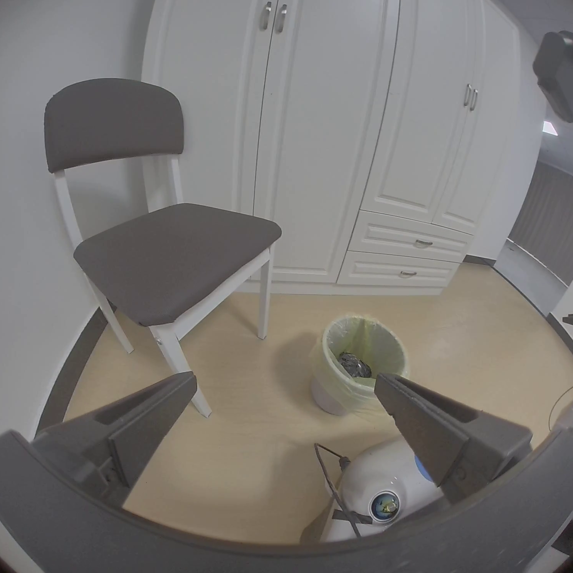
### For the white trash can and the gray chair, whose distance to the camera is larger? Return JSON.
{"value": "white trash can"}

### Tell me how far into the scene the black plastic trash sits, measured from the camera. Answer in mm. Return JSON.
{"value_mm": 508}

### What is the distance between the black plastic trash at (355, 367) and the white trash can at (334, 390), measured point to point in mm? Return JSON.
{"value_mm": 141}

